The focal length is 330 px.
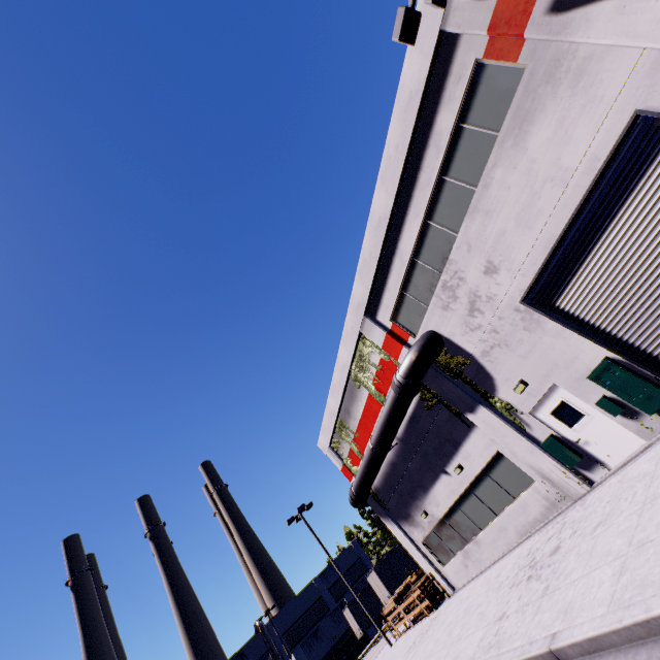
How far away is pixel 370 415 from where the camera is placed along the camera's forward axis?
58.5 ft

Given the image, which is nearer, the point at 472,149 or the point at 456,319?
the point at 472,149

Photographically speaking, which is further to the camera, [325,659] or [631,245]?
[325,659]

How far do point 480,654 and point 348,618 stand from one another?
122 feet

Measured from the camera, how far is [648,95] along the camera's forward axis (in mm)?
6930

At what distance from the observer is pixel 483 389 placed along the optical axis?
12.0 metres

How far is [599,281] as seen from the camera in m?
8.76

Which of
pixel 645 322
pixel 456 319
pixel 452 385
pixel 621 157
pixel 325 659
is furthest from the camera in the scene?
pixel 325 659

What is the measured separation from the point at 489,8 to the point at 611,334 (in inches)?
354

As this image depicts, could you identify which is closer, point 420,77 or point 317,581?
point 420,77

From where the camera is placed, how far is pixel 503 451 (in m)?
12.2

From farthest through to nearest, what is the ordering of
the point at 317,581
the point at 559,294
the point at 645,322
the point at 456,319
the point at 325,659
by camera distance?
the point at 317,581
the point at 325,659
the point at 456,319
the point at 559,294
the point at 645,322

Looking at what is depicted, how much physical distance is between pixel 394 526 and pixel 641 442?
45.7 ft

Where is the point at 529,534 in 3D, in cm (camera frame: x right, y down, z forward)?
(744, 763, 1230)

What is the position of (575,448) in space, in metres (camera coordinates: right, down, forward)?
(7.65, 3.67, 10.26)

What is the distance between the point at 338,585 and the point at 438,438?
48792mm

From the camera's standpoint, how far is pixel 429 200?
37.6 feet

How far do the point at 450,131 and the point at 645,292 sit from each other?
6902 millimetres

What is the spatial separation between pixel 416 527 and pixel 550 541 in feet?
32.6

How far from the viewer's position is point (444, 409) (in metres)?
13.8

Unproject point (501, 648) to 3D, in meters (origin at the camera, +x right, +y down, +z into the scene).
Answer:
(3.58, 6.64, 6.88)

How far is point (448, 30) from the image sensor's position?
9.20 m

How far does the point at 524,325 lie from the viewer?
10.3 m
